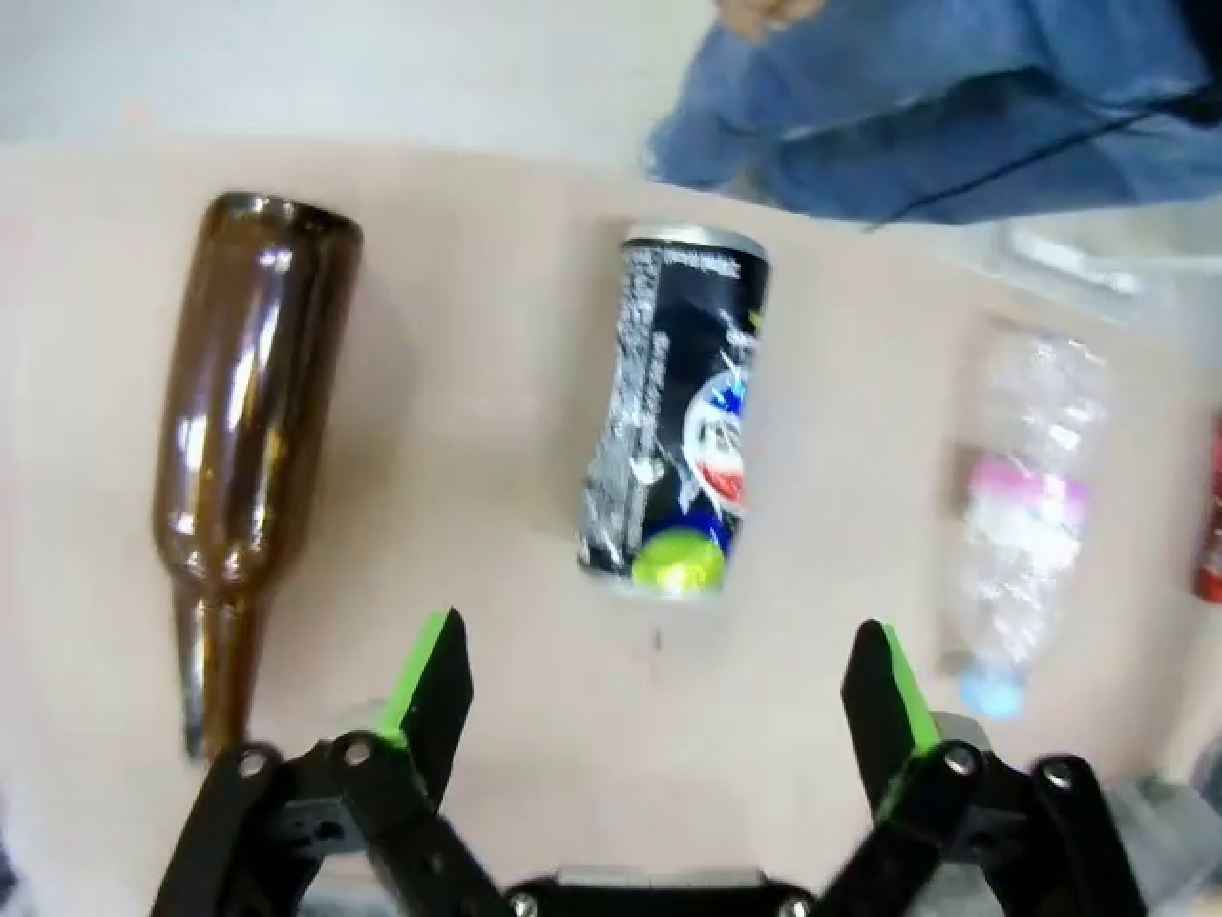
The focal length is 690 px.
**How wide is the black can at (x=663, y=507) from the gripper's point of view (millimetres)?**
41 millimetres

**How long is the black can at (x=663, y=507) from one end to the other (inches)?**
4.6 inches

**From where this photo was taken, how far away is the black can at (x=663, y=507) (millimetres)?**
215 millimetres

